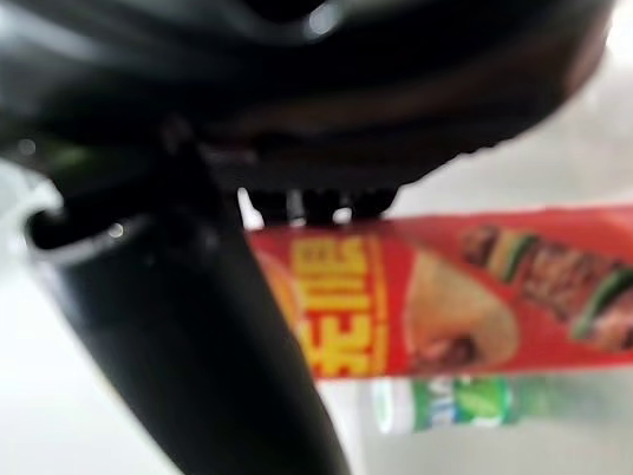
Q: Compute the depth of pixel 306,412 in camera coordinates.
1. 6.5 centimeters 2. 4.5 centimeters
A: 1.
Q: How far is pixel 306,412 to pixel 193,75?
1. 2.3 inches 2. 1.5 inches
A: 1.
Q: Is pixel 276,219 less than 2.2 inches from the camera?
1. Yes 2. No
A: 2.
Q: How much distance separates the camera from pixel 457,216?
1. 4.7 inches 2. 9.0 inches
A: 1.
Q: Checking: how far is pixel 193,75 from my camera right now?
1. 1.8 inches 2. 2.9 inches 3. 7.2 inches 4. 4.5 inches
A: 1.
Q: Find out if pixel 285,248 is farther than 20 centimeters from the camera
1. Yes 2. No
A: 2.
